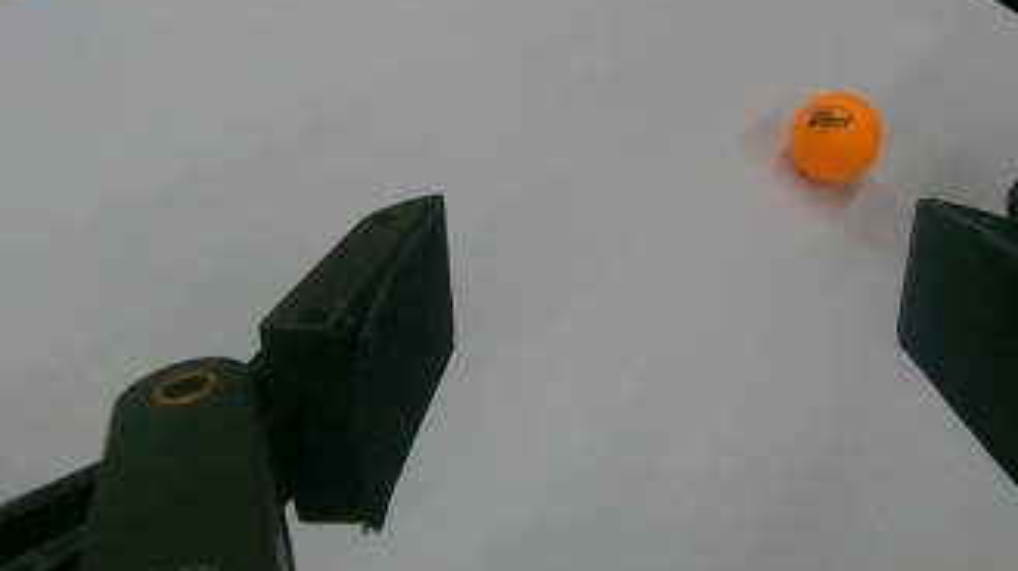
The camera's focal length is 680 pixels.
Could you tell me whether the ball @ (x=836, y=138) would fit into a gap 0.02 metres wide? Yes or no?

no

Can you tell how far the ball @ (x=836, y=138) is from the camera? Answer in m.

Its depth is about 0.287 metres.

